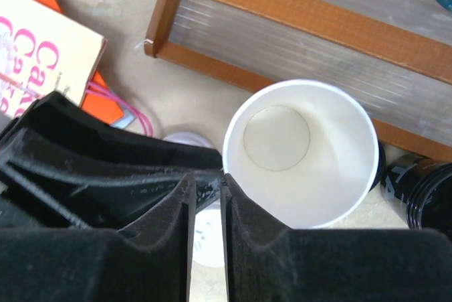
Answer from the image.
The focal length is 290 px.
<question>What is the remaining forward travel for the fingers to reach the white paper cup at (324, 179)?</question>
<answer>3.5 centimetres</answer>
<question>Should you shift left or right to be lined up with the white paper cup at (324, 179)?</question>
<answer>right</answer>
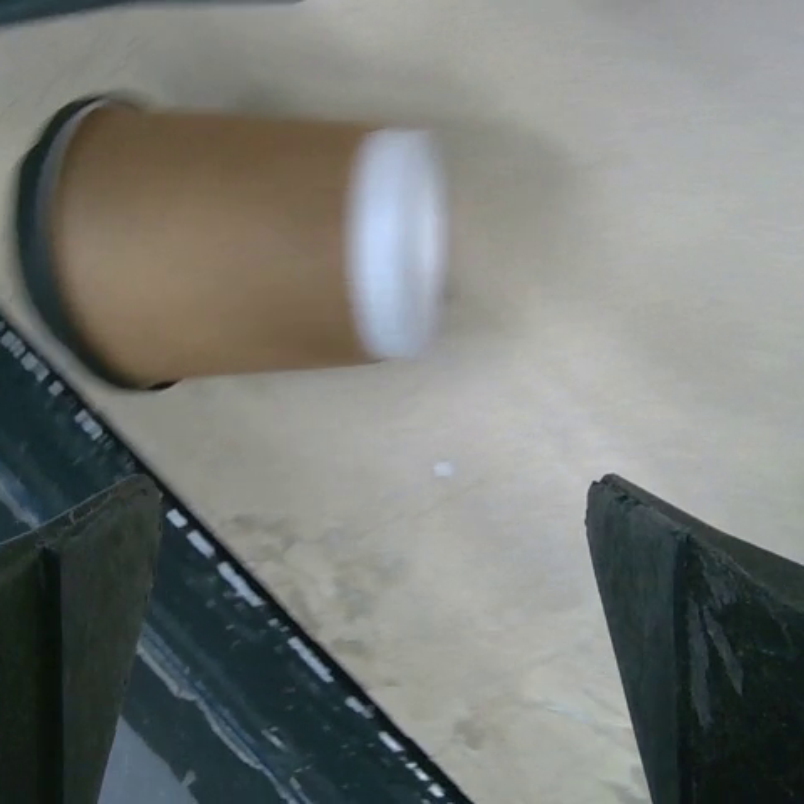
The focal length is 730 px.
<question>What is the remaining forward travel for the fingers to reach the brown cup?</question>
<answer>6.5 centimetres</answer>
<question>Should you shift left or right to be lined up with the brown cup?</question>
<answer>left</answer>
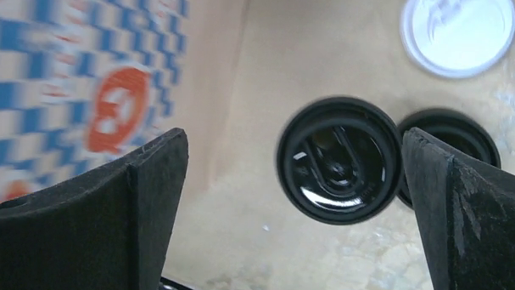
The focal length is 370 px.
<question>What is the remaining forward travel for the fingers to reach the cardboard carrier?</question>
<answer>5.4 centimetres</answer>
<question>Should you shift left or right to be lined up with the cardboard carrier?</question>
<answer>left</answer>
